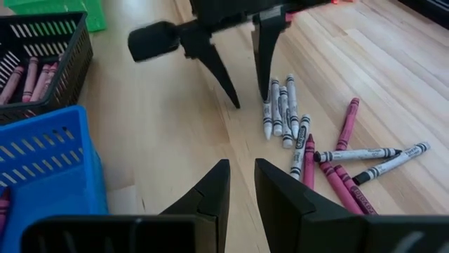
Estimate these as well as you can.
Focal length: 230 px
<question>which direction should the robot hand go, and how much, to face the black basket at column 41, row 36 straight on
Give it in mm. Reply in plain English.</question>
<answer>Shift 236 mm to the left and 64 mm up.</answer>
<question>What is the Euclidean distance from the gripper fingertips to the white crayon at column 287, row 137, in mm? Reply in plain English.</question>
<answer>That's about 121 mm.</answer>
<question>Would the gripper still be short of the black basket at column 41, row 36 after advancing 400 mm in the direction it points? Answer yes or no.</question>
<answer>No</answer>
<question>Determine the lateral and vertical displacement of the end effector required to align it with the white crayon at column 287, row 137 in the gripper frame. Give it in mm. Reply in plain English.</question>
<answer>The in-plane displacement from the gripper axis to the white crayon at column 287, row 137 amounts to 51 mm to the right and 29 mm down.</answer>
